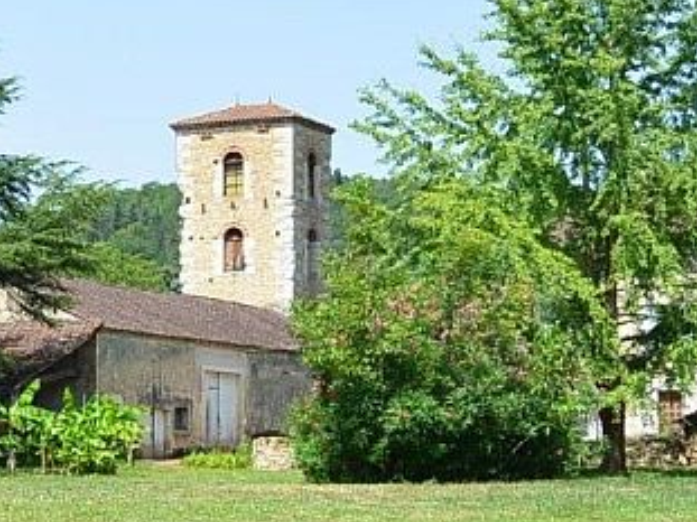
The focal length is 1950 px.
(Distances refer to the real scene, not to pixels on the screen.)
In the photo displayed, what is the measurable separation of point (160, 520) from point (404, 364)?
1254 centimetres

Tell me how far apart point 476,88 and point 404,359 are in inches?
218

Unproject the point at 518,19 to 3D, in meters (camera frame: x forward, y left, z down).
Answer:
(36.36, -3.14, -4.48)

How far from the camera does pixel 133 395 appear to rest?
50767mm

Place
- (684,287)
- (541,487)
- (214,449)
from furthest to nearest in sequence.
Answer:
1. (214,449)
2. (684,287)
3. (541,487)

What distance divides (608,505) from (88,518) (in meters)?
6.71

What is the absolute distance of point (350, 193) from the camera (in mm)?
37151

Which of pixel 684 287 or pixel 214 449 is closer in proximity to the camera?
pixel 684 287

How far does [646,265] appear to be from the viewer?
35.3m

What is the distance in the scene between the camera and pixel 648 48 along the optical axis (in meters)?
36.4

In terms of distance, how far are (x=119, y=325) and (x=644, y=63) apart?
18.7 metres

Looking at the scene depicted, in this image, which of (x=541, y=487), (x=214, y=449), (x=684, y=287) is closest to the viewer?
(x=541, y=487)

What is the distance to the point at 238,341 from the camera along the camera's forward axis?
5623cm

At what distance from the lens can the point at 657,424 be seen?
49.7 meters

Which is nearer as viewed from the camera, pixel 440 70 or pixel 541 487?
pixel 541 487

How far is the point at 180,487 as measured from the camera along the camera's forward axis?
107 feet

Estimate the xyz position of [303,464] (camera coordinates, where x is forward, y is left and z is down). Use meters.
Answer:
(36.03, 0.83, 3.77)

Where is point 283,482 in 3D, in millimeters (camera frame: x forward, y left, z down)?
(35723, 1192, 4068)

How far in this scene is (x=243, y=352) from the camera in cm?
5677

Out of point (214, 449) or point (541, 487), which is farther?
point (214, 449)

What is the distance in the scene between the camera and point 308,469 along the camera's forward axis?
35848 millimetres

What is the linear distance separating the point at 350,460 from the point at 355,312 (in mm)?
2792

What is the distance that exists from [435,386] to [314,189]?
34175 mm
